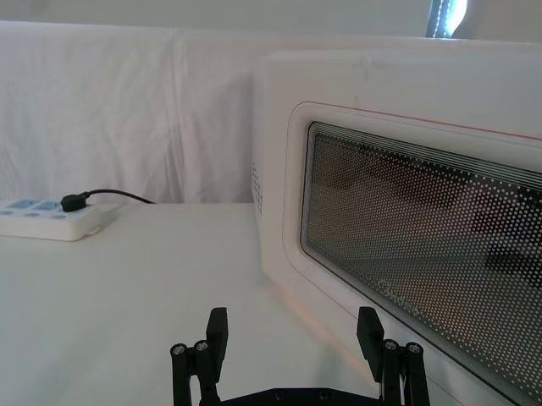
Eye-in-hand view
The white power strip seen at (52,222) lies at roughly 47.0 cm from the camera.
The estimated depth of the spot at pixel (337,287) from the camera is 28.9 cm.
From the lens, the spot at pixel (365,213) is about 25.5 cm away.
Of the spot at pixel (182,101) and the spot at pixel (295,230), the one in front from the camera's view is the spot at pixel (295,230).
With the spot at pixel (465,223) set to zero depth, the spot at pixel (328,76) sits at 6.1 cm.
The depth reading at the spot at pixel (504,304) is 18.2 cm.
